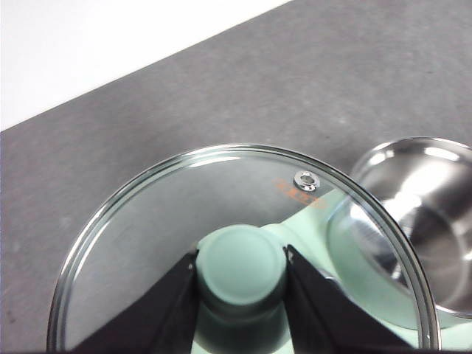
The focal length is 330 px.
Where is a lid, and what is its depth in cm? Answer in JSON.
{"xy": [225, 200], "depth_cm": 16.7}
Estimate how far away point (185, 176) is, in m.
0.172
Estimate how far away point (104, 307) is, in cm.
14.4
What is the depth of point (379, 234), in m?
0.158
